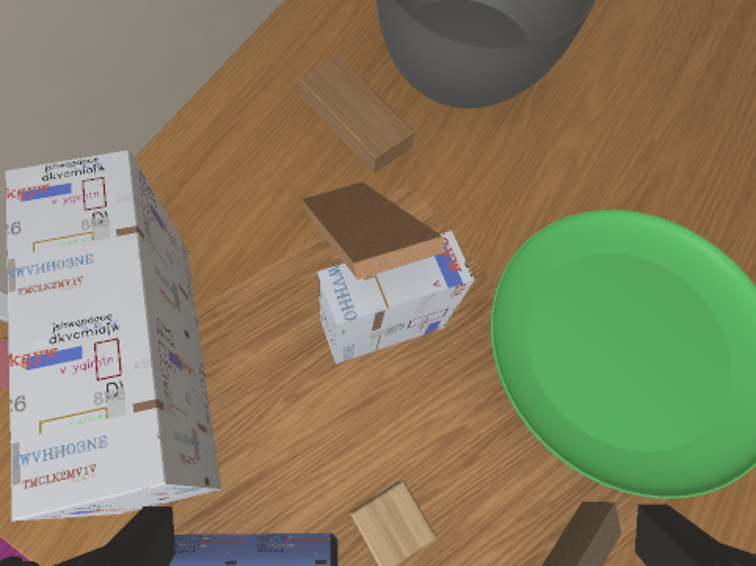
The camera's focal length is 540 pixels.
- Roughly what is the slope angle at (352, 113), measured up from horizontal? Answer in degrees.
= 0
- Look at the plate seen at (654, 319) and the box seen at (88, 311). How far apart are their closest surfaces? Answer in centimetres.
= 22.9
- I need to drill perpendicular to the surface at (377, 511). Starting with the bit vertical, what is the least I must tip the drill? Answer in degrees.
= 1
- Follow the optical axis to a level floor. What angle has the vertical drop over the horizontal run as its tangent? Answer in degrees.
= 67
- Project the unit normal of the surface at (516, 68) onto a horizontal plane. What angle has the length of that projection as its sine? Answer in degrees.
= 87
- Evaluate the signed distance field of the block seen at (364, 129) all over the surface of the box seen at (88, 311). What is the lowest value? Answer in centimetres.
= 18.2
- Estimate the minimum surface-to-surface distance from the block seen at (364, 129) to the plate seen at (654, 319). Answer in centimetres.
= 14.4
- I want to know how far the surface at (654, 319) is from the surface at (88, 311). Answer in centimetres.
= 44.2
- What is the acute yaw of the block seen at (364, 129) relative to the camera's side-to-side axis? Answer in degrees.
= 50
